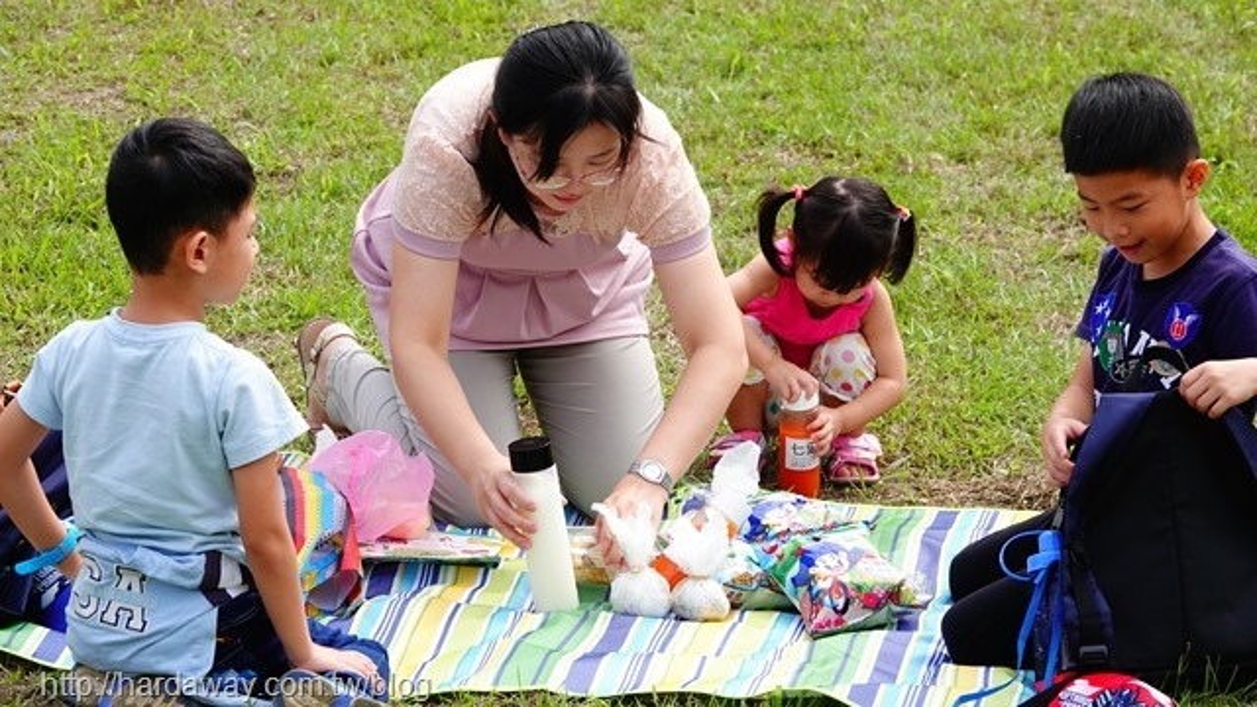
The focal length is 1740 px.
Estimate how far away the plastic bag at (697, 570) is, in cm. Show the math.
Endpoints: (706, 509), (709, 621)
Actual size ≈ 23.4 cm
Apparent size = √((709 - 706)² + (621 - 509)²) = 112 px
Depth = focal length · actual size / apparent size = 1740 · 23.4 / 112 = 363.5 cm
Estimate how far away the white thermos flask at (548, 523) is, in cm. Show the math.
Endpoints: (529, 436), (558, 611)
Actual size ≈ 35.6 cm
Apparent size = √((558 - 529)² + (611 - 436)²) = 177 px
Depth = focal length · actual size / apparent size = 1740 · 35.6 / 177 = 350.0 cm
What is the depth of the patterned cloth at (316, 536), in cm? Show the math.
Endpoints: (298, 456), (333, 615)
Actual size ≈ 34.0 cm
Apparent size = √((333 - 298)² + (615 - 456)²) = 163 px
Depth = focal length · actual size / apparent size = 1740 · 34.0 / 163 = 362.9 cm
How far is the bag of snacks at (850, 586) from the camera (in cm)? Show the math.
Endpoints: (811, 532), (880, 626)
Actual size ≈ 23.6 cm
Apparent size = √((880 - 811)² + (626 - 532)²) = 117 px
Depth = focal length · actual size / apparent size = 1740 · 23.6 / 117 = 351.0 cm
